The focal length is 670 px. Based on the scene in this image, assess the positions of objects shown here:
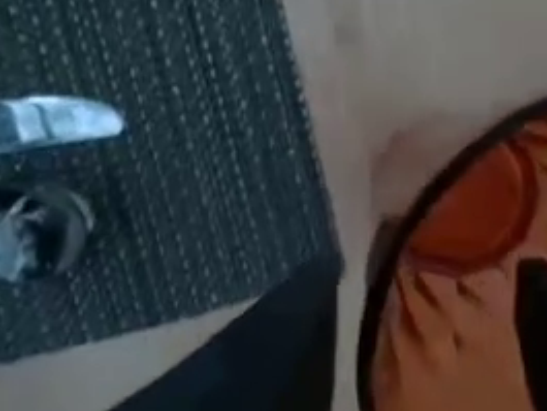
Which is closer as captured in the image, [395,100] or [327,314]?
[327,314]

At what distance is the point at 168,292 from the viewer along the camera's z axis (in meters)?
0.263

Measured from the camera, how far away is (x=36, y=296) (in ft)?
0.874

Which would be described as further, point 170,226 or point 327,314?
point 170,226

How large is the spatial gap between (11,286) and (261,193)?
0.099 m

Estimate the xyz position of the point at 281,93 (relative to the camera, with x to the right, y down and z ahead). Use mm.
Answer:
(4, -41, 249)

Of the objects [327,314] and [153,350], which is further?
[153,350]

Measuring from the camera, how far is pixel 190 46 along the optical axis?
24.8 centimetres

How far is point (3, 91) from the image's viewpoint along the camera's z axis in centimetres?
25.5

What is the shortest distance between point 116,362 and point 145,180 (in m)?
0.071

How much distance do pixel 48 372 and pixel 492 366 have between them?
0.562ft

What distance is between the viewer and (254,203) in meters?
0.256

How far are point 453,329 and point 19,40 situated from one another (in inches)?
7.65

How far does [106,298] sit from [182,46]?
0.099 metres

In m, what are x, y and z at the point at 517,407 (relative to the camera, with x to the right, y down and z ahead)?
(0.098, 0.081, 0.263)

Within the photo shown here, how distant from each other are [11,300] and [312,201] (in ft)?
0.389

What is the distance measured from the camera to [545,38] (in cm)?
24.0

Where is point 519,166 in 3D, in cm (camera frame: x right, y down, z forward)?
(9.4, -1.5, 24.7)

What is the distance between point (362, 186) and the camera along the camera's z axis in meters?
0.253

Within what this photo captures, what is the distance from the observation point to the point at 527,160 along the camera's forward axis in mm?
247

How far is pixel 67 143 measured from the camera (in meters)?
0.256
